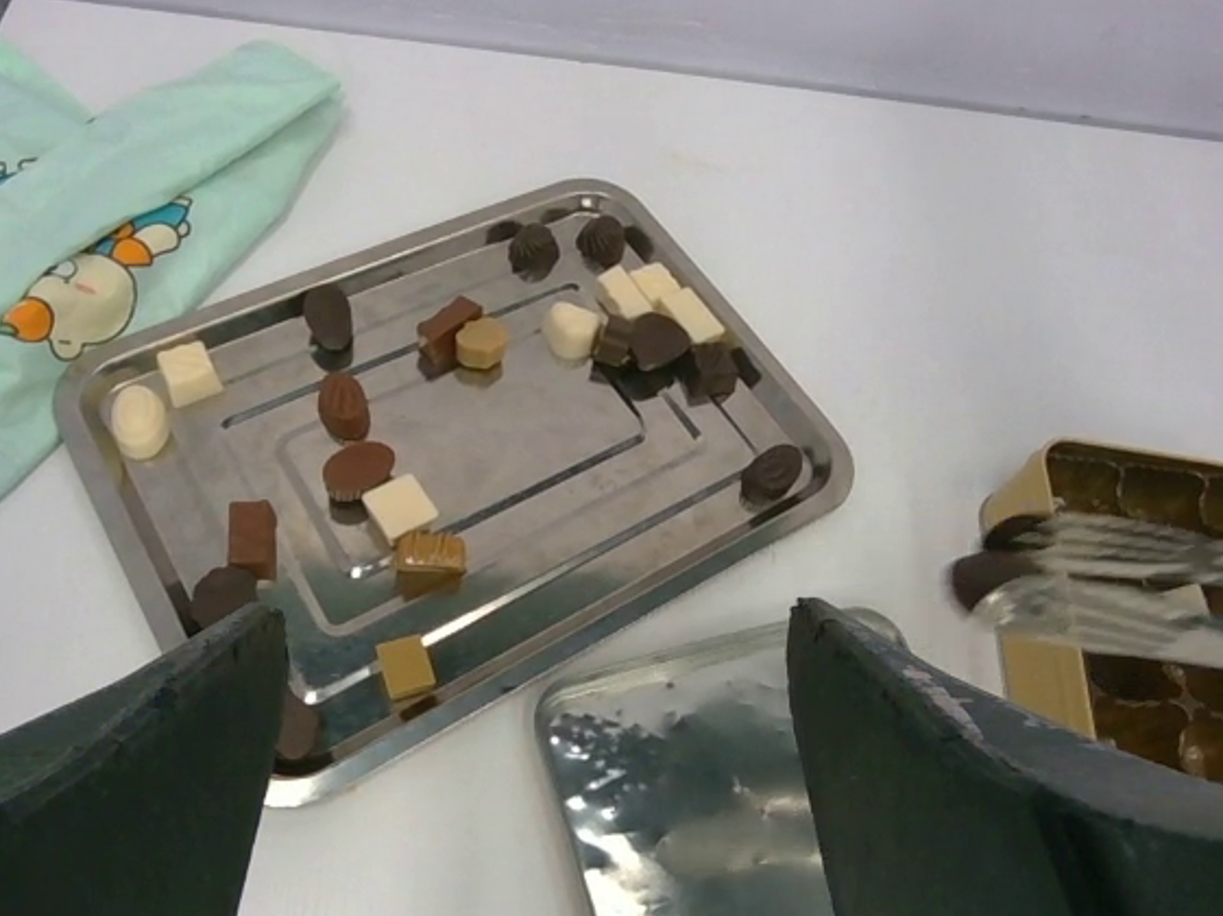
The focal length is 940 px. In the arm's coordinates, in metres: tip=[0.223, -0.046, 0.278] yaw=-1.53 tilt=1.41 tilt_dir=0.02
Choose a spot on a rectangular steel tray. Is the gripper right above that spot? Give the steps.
Rectangular steel tray: pixel (524, 448)
Going straight down, the gripper lands at: (467, 884)
Offset right in the image: about 0.023 m
Offset up in the image: about 0.210 m
Image right, in the arm's axes = (cos(yaw), sin(yaw)) = (cos(-1.53), sin(-1.53)) = (0.041, -0.999)
Image up, in the arm's axes = (-sin(yaw), cos(yaw)) = (0.999, 0.041)
Move = offset right * image right + offset up * image up = 0.023 * (0.041, -0.999) + 0.210 * (0.999, 0.041) = (0.211, -0.014) m
Goal = tip + move = (0.223, -0.046) + (0.211, -0.014) = (0.434, -0.060) m
Length of the move = sqrt(0.211^2 + (-0.014)^2) = 0.211 m
Lined up (within 0.02 m)? 0.211 >= 0.02, so no
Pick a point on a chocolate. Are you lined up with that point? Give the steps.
Chocolate: pixel (395, 504)
Going straight down, the gripper lands at: (467, 884)
Offset right in the image: about -0.039 m
Offset up in the image: about 0.165 m
Image right, in the arm's axes = (cos(yaw), sin(yaw)) = (cos(-1.53), sin(-1.53)) = (0.041, -0.999)
Image up, in the arm's axes = (-sin(yaw), cos(yaw)) = (0.999, 0.041)
Move = offset right * image right + offset up * image up = -0.039 * (0.041, -0.999) + 0.165 * (0.999, 0.041) = (0.163, 0.046) m
Goal = tip + move = (0.223, -0.046) + (0.163, 0.046) = (0.386, 0.000) m
Length of the move = sqrt(0.163^2 + 0.046^2) = 0.169 m
Lined up (within 0.02 m)? 0.169 >= 0.02, so no
